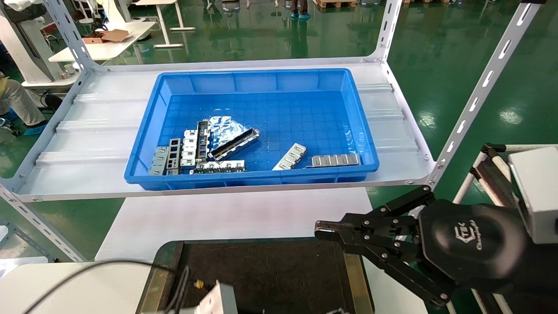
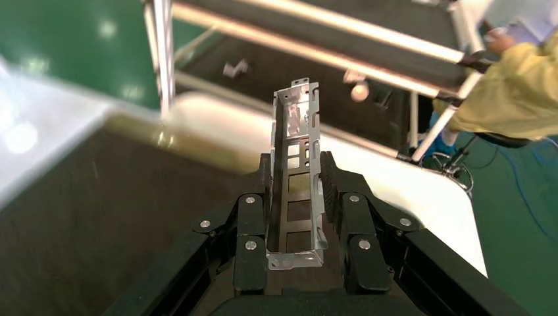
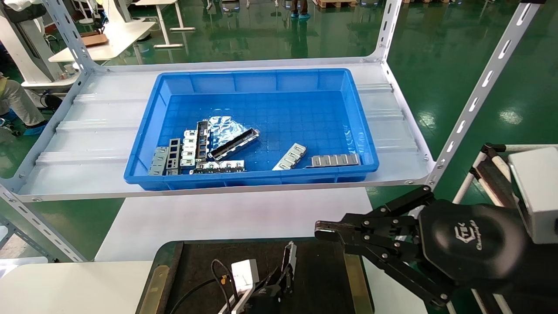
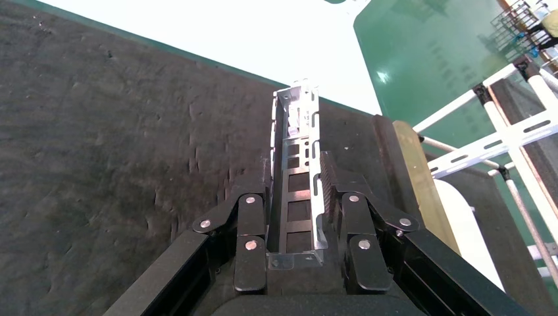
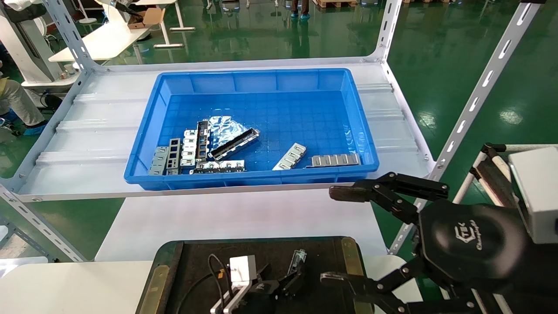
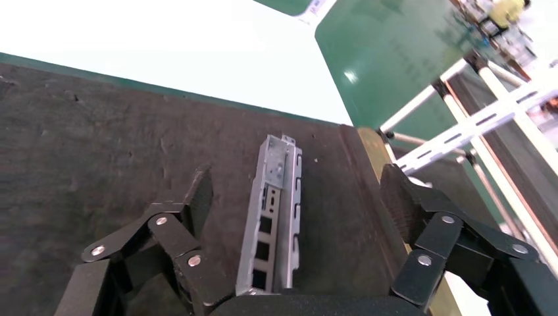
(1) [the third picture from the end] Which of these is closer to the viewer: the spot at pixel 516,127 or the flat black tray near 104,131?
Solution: The flat black tray near 104,131
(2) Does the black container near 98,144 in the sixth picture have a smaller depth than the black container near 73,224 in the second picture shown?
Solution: Yes
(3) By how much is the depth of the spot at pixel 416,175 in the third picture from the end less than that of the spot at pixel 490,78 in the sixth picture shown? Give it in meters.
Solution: 0.555 m
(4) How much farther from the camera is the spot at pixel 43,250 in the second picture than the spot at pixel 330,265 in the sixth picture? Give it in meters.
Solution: 0.080 m
